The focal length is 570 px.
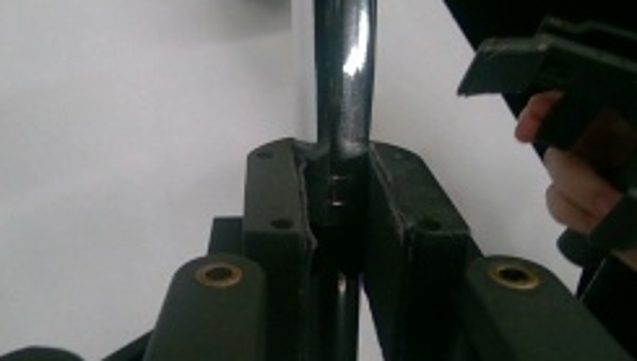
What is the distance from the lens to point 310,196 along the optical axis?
0.093 metres

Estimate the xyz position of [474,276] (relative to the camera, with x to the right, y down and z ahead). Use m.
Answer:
(0.020, 0.012, 0.074)

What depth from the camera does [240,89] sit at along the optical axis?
0.259 m

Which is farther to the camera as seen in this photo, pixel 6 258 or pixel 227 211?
pixel 227 211

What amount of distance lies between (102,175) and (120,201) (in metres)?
0.011

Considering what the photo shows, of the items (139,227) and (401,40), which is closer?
(139,227)

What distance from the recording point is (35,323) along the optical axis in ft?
0.494

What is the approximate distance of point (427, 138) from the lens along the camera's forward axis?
15.10 inches

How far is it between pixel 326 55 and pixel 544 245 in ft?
1.372

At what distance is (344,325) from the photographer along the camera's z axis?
96mm

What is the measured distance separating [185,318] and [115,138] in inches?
5.82

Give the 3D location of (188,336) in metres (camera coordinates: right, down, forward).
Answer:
(-0.014, 0.017, 0.060)

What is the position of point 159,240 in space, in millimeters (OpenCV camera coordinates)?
(-55, 21, 193)

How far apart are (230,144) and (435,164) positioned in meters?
0.178

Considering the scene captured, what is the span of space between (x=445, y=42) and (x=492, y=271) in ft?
1.414

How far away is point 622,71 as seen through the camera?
0.247 metres

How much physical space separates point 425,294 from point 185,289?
32 millimetres

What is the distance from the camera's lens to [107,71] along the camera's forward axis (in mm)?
205

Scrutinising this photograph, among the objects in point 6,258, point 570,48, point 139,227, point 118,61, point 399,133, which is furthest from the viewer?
point 399,133

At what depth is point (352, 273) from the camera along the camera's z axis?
0.314ft

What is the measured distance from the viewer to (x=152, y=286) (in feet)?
0.601

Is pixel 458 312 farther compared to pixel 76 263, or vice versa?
pixel 76 263

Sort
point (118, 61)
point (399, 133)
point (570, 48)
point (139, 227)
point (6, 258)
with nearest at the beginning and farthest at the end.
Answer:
point (6, 258) < point (139, 227) < point (118, 61) < point (570, 48) < point (399, 133)
